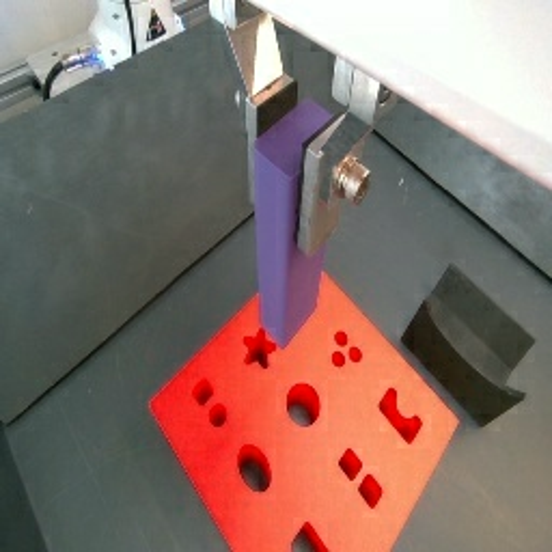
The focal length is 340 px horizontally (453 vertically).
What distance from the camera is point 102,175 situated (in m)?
0.399

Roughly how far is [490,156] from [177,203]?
47.8 cm

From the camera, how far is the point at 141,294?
0.433 m

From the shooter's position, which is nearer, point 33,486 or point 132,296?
point 33,486

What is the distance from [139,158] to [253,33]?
0.343 metres

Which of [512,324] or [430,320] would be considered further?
[512,324]

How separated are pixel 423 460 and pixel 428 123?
1.392 ft

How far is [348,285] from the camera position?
1.556 ft

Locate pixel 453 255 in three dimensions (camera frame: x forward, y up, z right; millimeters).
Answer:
(508, 26, 279)

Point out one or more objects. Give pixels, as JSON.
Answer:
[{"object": "red block", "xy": [300, 423]}]

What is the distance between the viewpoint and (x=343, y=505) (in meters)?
0.309

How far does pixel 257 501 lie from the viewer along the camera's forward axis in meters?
0.307

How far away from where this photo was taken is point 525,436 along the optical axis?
1.289ft

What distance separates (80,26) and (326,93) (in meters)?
0.580

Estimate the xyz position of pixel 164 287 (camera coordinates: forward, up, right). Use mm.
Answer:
(456, -10, -141)

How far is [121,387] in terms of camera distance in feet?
1.302

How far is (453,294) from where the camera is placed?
1.490ft
